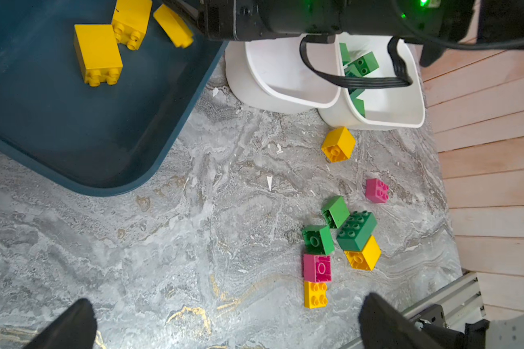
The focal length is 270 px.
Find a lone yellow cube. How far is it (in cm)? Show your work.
Location: (337, 144)
Edge pixels: (330, 131), (348, 159)
Apparent span = √((348 - 330)² + (159 - 131)²) = 33 px
Physical span ≈ 4.9 cm
Distance from the camera = focal length × physical span / apparent span = 270 × 4.9 / 33 = 40.1 cm
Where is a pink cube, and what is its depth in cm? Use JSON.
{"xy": [376, 190], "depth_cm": 46.3}
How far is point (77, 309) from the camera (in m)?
0.086
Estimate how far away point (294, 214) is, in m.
0.380
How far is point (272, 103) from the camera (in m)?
0.336
